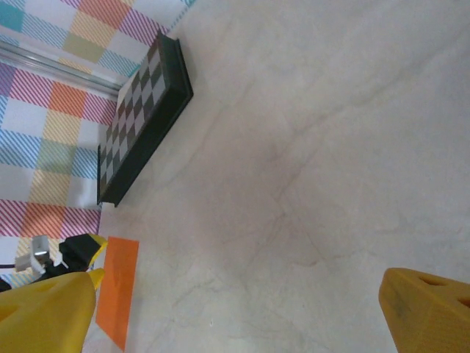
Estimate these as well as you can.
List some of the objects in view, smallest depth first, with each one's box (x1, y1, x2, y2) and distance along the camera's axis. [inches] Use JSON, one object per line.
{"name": "checkered chess board box", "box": [98, 32, 192, 205], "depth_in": 18.9}
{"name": "orange paper strip", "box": [96, 237, 139, 351], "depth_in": 22.5}
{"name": "colorful plaid cloth", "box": [0, 0, 194, 84], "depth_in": 27.7}
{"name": "colorful plaid cloth", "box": [0, 63, 116, 256], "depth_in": 31.1}

